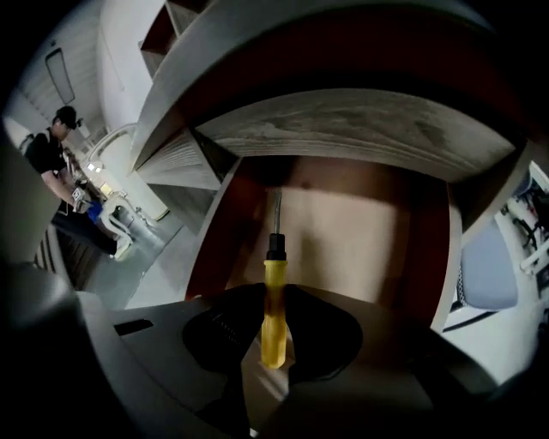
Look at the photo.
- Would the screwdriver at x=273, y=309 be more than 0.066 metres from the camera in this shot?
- Yes.
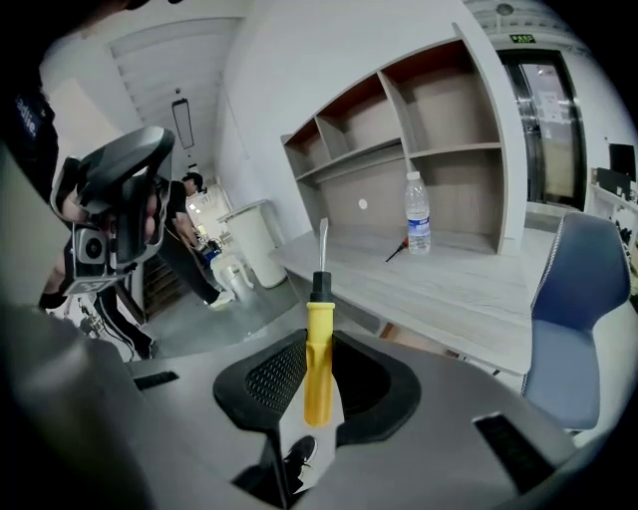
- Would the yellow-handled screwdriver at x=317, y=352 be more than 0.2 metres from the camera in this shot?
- No.
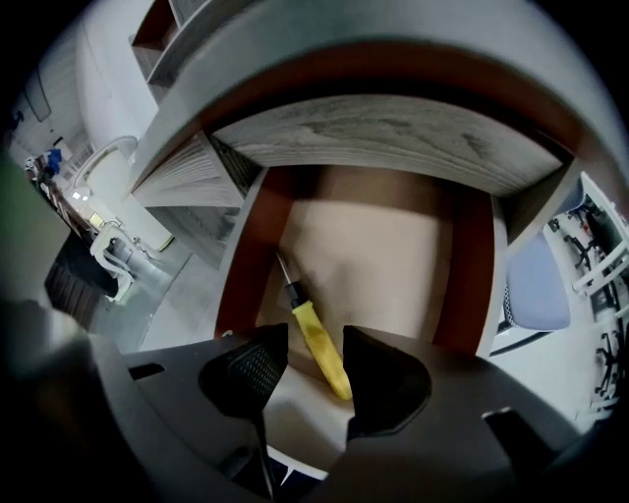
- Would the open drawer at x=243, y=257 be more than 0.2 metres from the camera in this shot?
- No.
